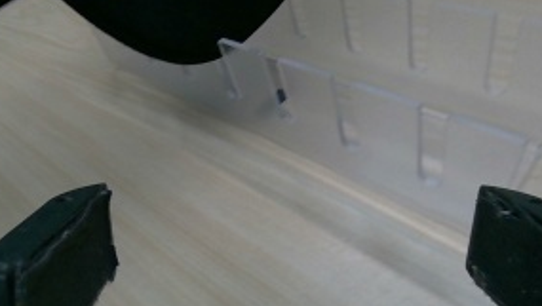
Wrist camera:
> Which is closer to the camera if you compare the spot at pixel (21, 25) and the spot at pixel (312, 249)?
spot at pixel (312, 249)
> distance the spot at pixel (261, 268) and the spot at pixel (356, 261)
Answer in cm. Just the number.
4.4
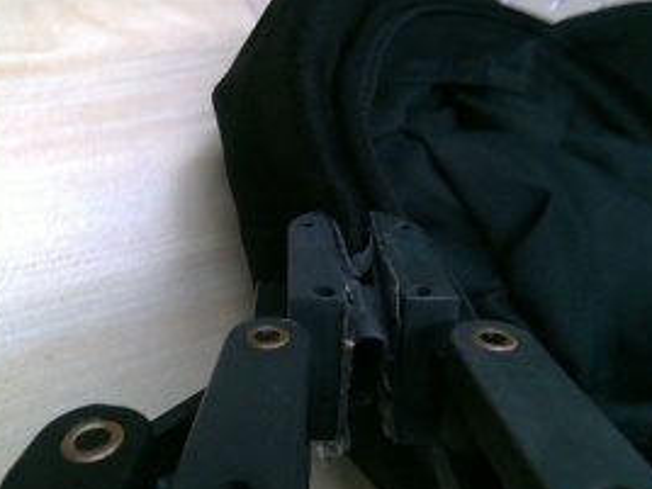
> Which is closer to the camera if you compare the spot at pixel (195, 105) and the spot at pixel (217, 317)?
spot at pixel (217, 317)
> distance the spot at pixel (217, 329) and the spot at pixel (633, 15)
Answer in cm. Just the number.
20.5
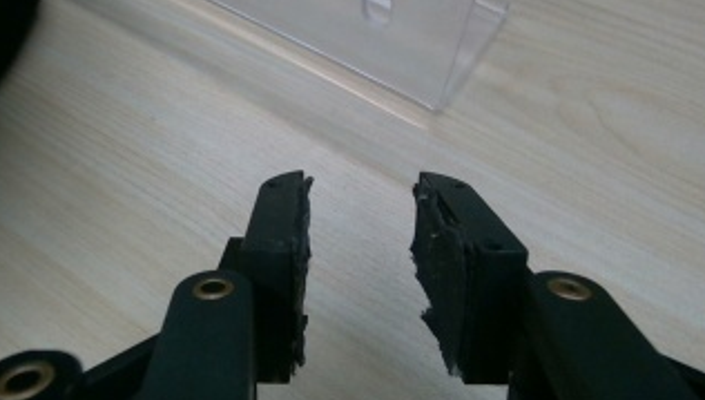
> Which is closer to the camera if you compare the spot at pixel (523, 229) and the spot at pixel (527, 61)?
spot at pixel (523, 229)
> distance the spot at pixel (523, 229) and the spot at pixel (313, 240)
Answer in cm. Just the number.
6.6
